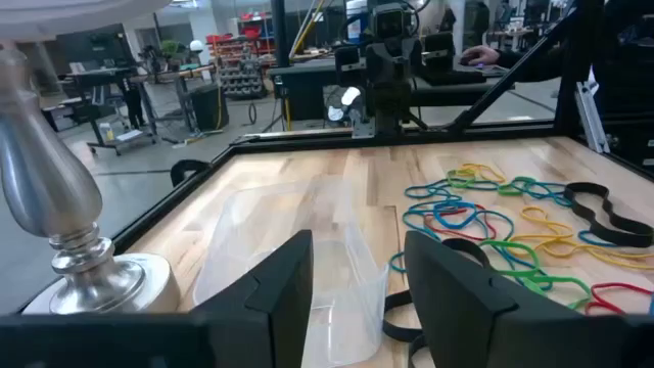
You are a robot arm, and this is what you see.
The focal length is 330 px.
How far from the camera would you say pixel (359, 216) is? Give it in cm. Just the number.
35.3

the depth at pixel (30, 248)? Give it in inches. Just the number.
70.0

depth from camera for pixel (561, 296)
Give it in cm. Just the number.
24.0

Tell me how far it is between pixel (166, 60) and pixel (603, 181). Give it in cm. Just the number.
392.0

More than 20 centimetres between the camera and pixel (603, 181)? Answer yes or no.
Yes.

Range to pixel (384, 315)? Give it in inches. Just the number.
9.6

